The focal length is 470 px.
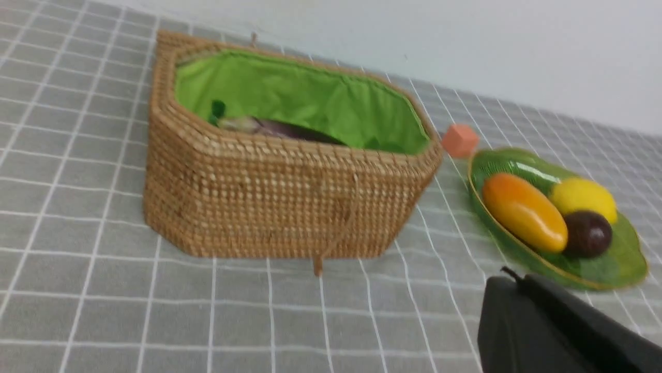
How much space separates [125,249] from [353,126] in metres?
0.27

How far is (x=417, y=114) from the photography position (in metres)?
0.48

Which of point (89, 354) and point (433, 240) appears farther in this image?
point (433, 240)

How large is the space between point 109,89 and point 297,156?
31.7cm

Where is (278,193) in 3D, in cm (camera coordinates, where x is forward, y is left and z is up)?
(39.1, 4.6, -0.1)

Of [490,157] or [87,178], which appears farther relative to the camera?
[490,157]

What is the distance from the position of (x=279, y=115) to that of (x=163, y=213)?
0.17m

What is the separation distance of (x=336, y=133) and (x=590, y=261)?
1.183 feet

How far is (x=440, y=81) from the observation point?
89.3 centimetres

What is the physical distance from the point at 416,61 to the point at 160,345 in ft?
2.22

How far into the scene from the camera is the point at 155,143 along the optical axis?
37.3 centimetres

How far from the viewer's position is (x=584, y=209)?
59.1 centimetres

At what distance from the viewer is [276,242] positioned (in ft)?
1.42

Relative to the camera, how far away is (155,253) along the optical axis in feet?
1.34

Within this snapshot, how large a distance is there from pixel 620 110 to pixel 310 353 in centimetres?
94.8

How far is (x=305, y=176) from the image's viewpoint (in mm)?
386

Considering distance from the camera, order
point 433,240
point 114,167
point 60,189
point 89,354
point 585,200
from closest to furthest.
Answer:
point 89,354, point 60,189, point 114,167, point 433,240, point 585,200

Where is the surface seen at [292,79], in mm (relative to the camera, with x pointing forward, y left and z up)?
(482, 42, 117)

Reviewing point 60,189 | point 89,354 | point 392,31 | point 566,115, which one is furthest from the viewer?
point 566,115

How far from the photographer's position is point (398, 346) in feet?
1.38

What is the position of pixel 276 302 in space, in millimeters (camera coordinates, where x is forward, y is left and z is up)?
(411, 50, -97)

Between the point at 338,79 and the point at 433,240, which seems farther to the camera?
the point at 433,240

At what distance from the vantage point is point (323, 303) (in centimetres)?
42.7
